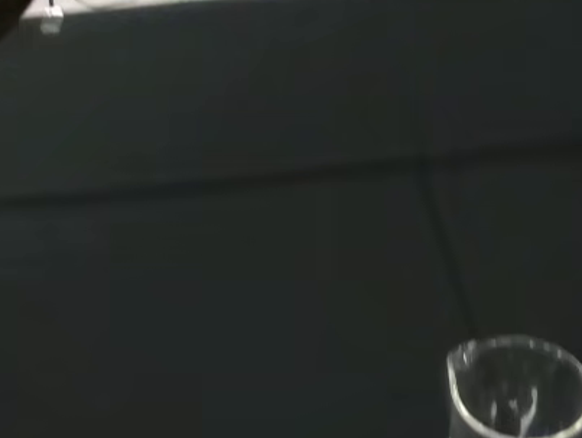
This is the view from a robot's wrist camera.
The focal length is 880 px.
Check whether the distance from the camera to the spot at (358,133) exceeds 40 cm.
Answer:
Yes.
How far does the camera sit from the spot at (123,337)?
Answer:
59.3 cm.
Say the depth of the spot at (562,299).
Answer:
58.9 cm.
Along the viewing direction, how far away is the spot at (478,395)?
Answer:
45.2 cm.
